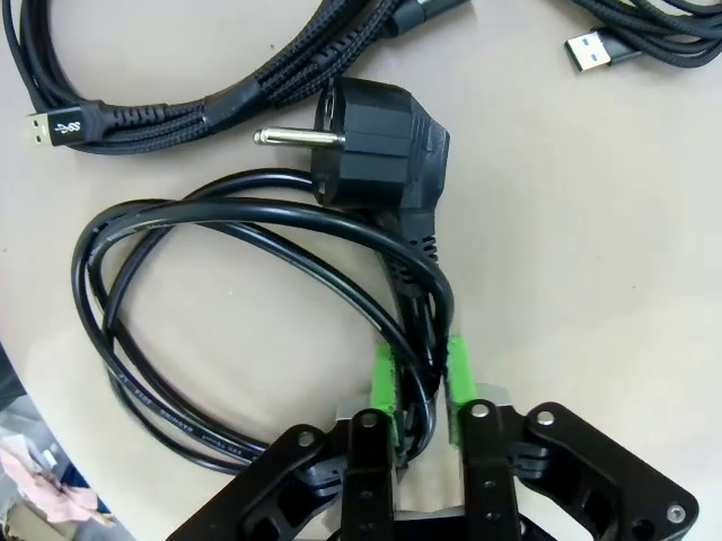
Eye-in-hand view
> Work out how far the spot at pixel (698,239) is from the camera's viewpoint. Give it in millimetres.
135 mm
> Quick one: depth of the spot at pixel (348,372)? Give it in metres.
0.168 m
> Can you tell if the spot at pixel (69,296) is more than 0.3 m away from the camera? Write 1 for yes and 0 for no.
0
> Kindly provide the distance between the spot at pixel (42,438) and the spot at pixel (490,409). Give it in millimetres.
2343 mm
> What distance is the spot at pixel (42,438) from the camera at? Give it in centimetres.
152.4 cm
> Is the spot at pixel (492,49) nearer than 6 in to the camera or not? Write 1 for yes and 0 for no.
1
